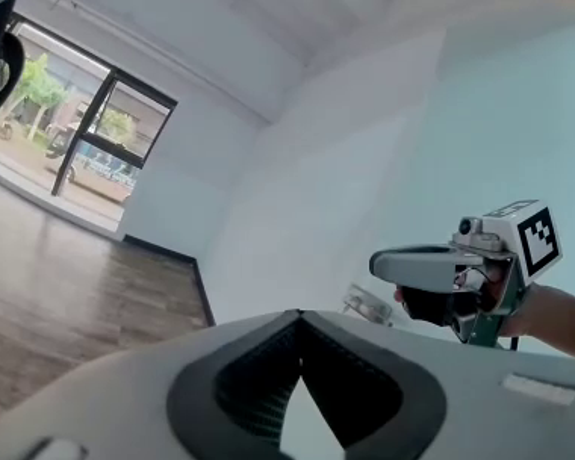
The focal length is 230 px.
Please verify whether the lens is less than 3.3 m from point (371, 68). yes
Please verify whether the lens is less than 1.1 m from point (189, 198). no
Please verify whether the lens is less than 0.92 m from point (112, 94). no
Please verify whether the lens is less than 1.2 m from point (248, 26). no
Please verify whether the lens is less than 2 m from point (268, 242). yes
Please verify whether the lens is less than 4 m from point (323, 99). yes
